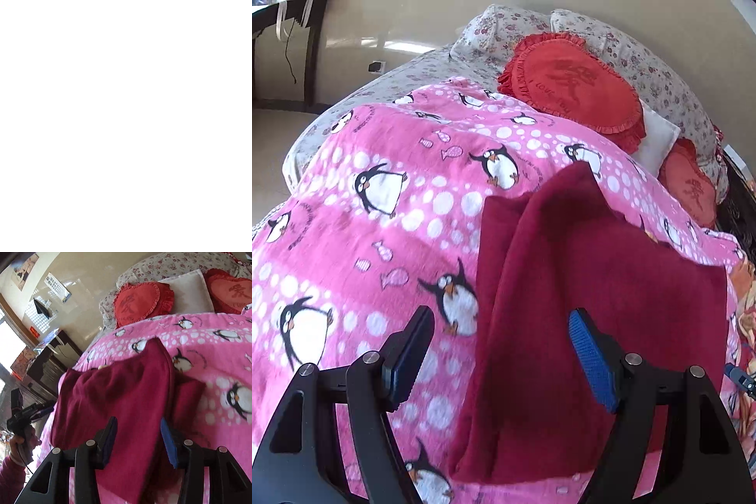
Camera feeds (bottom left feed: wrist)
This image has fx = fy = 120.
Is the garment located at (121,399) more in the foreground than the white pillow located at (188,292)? Yes
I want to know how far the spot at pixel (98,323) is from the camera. Roughly 132.9 cm
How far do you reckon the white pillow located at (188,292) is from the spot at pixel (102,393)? Roughly 61.6 cm
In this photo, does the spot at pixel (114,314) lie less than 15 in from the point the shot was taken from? No
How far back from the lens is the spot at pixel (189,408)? Roughly 11.9 cm
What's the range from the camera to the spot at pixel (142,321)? Roughly 34.7 cm
